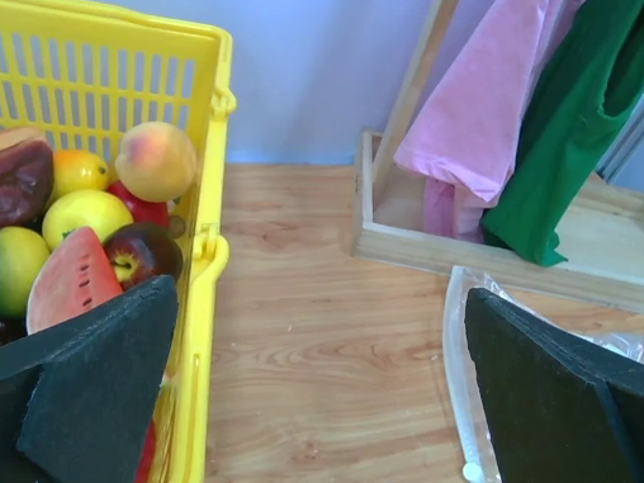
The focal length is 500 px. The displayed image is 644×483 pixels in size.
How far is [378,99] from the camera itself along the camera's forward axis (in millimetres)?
740

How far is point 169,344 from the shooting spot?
14.5 cm

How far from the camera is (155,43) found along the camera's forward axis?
470mm

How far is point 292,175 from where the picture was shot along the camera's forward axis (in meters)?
0.739

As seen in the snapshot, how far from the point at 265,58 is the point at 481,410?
49.8cm

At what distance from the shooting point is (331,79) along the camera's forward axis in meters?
0.695

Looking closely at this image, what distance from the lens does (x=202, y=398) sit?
0.215 m

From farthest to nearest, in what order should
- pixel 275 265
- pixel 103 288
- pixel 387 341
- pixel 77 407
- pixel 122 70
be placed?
1. pixel 275 265
2. pixel 387 341
3. pixel 122 70
4. pixel 103 288
5. pixel 77 407

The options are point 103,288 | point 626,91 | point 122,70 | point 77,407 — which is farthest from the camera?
point 122,70

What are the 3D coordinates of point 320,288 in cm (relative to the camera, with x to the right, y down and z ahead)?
(-0.2, 5.6, 59.4)

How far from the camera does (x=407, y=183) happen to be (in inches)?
30.56

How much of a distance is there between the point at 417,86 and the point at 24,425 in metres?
0.564

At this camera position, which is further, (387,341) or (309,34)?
(309,34)

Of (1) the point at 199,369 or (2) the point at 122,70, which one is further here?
(2) the point at 122,70

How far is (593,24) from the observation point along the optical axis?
1.434 feet

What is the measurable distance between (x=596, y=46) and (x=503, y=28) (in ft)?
0.347

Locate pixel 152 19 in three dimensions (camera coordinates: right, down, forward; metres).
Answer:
(-0.159, -0.209, 0.458)

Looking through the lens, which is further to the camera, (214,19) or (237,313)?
(214,19)

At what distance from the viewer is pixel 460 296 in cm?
60.8

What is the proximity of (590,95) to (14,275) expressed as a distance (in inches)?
20.28

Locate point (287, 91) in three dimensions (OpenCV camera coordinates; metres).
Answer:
(-0.049, -0.210, 0.690)

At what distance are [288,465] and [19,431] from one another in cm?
40.5

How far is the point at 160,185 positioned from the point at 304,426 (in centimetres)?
27.1
